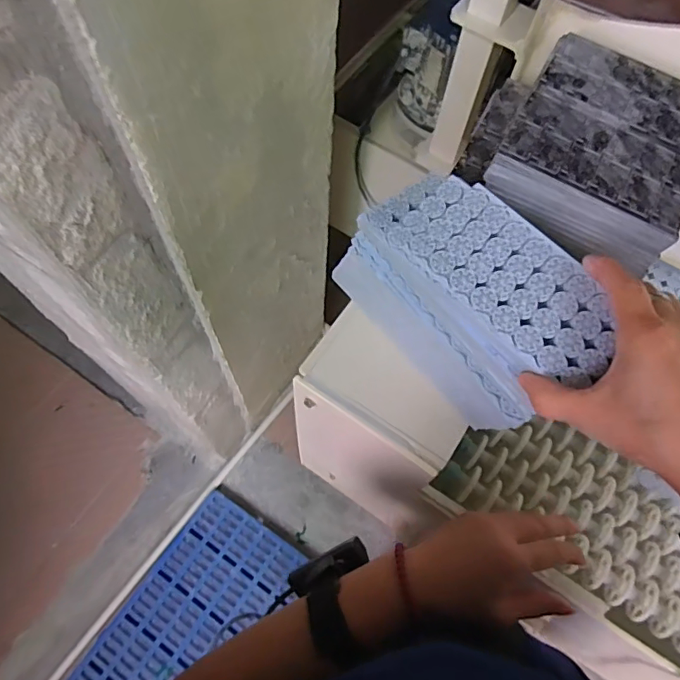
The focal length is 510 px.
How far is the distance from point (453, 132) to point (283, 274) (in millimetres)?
414

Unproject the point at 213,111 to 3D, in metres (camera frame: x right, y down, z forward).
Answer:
(-0.135, -0.244, 0.539)

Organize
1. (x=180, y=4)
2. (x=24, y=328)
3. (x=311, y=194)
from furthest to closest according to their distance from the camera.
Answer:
(x=24, y=328) → (x=311, y=194) → (x=180, y=4)

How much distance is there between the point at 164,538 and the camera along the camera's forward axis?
4.759ft

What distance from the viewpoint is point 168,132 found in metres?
0.493

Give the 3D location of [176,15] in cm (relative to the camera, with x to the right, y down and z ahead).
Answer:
(-13.9, -27.5, 43.0)

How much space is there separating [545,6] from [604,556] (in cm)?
54.7

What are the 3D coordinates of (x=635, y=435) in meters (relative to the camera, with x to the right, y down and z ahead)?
(0.159, 0.052, 0.272)

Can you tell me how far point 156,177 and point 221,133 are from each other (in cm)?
10.8

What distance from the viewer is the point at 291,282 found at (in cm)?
105.0

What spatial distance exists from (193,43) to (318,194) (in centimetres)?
47.0

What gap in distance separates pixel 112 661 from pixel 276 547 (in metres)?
0.500

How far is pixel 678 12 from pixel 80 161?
56.9cm

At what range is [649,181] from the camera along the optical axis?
0.385 m

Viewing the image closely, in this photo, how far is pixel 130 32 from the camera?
1.298 feet

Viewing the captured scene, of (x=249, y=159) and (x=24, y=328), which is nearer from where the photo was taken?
(x=249, y=159)

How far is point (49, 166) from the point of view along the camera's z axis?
0.409 meters

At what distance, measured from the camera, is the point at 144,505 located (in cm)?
150.1

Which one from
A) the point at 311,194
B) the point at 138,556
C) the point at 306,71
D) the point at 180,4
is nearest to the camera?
the point at 180,4

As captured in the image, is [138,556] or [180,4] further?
[138,556]

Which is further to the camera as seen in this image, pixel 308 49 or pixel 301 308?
pixel 301 308

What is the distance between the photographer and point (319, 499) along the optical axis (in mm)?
1472

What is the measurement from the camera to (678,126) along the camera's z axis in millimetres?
412
